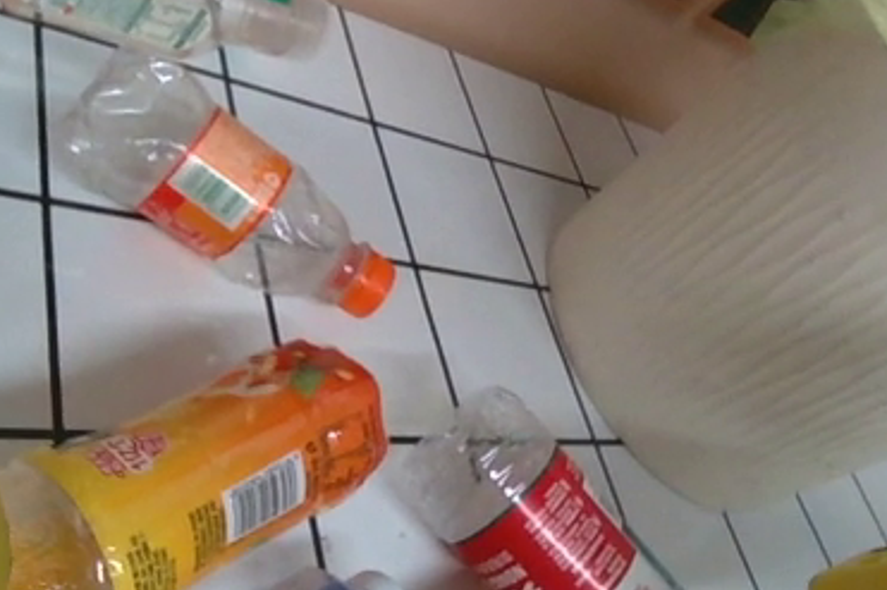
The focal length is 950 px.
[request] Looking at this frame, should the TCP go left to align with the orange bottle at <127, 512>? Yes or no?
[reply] Yes
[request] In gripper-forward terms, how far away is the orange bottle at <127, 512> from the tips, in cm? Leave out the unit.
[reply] 12.3
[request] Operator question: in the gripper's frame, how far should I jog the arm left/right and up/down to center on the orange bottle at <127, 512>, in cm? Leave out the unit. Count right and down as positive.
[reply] -9.3, 13.0
